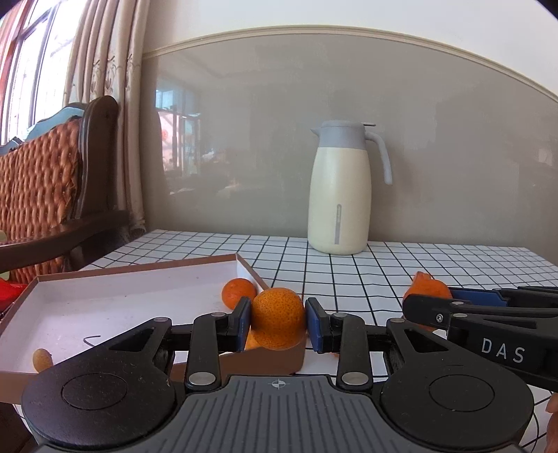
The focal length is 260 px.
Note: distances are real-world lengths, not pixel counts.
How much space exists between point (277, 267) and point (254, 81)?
0.469 metres

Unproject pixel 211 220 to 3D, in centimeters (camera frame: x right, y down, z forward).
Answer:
(-18.1, -5.6, 68.4)

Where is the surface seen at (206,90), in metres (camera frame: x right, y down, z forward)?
(-0.191, -0.400, 0.590)

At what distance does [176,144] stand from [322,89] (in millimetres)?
411

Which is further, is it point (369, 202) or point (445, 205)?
point (445, 205)

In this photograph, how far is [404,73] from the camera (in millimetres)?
507

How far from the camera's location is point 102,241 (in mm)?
565

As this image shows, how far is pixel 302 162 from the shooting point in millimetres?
612

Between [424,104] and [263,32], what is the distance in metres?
0.458

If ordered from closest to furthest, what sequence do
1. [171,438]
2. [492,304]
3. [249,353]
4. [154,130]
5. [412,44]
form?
[171,438] → [492,304] → [249,353] → [412,44] → [154,130]

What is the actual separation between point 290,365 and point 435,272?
0.358 metres

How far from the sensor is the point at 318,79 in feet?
1.800

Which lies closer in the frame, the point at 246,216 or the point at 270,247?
the point at 270,247

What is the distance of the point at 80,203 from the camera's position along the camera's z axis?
20.05 inches

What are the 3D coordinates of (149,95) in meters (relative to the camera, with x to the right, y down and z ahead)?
(-0.377, -0.425, 0.608)

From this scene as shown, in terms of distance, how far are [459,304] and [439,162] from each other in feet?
1.956

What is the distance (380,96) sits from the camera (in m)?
0.536

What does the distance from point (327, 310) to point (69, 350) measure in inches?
12.78

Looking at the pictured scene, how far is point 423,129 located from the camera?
0.541m

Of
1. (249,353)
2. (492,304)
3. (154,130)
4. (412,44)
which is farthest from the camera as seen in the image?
(154,130)

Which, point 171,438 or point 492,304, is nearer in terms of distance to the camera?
point 171,438

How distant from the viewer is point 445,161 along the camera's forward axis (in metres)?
0.553

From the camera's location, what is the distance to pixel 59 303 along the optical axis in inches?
10.86
